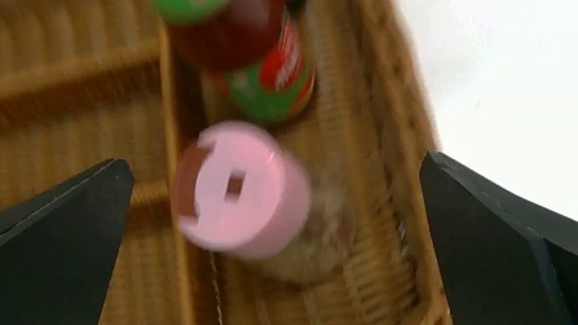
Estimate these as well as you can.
The depth of the tray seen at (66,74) is 0.30m.
The TCP must translate sideways to align with the tray, by 0.13m left.
